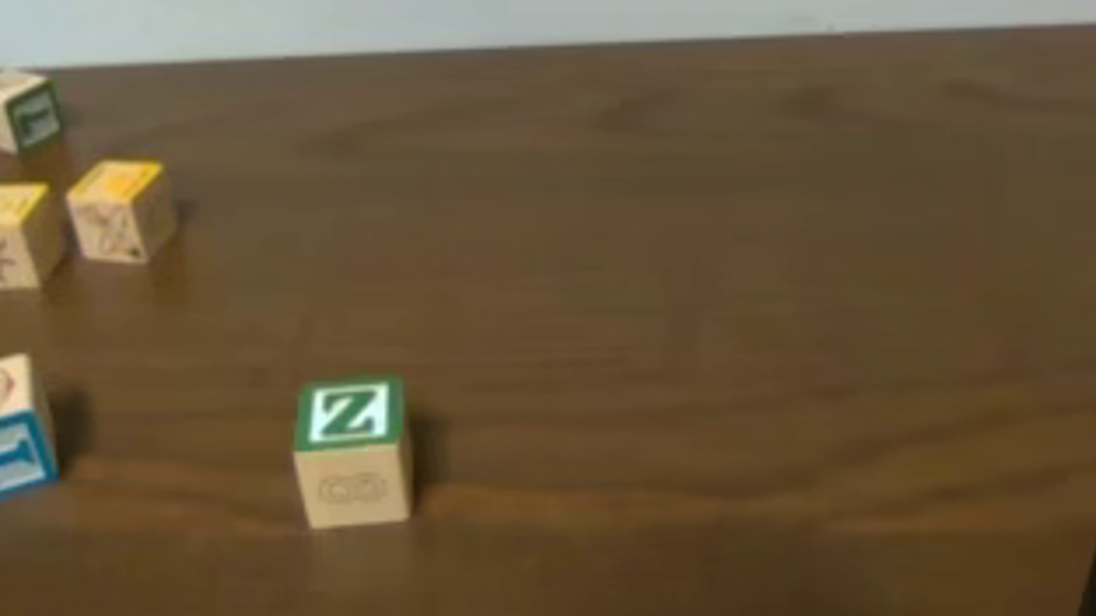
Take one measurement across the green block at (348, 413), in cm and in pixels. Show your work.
True size ≈ 3.0 cm
Opposite edges: (300, 417), (405, 409)
Apparent size = √((405 − 300)² + (417 − 409)²) = 105 px
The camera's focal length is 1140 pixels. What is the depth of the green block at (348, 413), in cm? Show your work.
Depth = focal length × true size / apparent size = 1140 × 3.0 / 105 = 32.6 cm
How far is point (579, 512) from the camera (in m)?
0.328
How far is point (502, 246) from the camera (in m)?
0.451
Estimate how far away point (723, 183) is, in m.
0.482
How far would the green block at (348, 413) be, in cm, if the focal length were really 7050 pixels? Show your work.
Depth = focal length × true size / apparent size = 7050 × 3.0 / 105 = 201.4 cm
